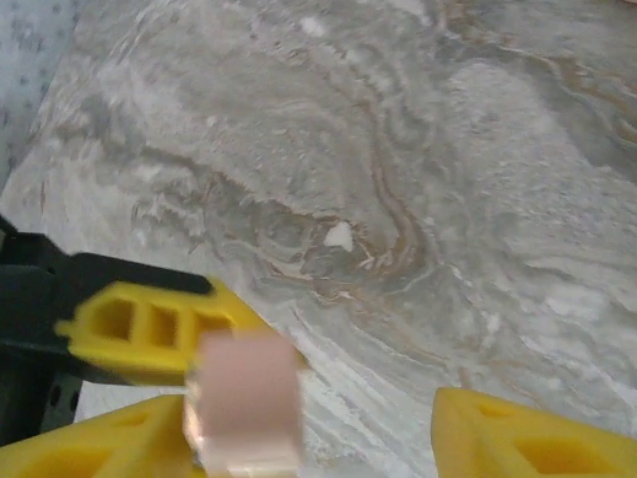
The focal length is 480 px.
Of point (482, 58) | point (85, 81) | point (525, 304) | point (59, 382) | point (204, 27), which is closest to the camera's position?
point (59, 382)

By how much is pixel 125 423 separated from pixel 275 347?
0.091 ft

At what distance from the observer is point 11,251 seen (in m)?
0.14

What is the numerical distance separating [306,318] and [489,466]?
0.749ft

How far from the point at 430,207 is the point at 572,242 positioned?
7.5 centimetres

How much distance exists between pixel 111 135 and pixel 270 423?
489 millimetres

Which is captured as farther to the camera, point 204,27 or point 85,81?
point 85,81

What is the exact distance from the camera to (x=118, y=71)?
0.53 m

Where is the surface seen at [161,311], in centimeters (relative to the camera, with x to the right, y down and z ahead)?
(-4.1, 1.9, 12.5)

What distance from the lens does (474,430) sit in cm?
7.4

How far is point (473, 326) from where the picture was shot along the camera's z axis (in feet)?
0.79

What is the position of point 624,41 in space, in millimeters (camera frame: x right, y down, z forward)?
(152, -99, 239)

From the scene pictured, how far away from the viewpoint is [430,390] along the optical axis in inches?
9.50

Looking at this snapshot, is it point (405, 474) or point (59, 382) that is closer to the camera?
point (59, 382)

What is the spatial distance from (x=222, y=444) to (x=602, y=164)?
0.23 metres

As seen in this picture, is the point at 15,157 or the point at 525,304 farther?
the point at 15,157

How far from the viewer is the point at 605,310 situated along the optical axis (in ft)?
0.69

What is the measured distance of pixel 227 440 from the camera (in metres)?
0.07

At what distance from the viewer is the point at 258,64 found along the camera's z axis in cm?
39.3

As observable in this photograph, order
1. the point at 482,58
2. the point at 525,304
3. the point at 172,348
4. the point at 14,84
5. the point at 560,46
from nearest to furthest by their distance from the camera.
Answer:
1. the point at 172,348
2. the point at 525,304
3. the point at 560,46
4. the point at 482,58
5. the point at 14,84

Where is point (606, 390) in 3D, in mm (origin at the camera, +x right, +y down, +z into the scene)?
(120, 63, 202)

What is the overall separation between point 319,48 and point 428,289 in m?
0.21

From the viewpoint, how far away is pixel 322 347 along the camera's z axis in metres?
0.28
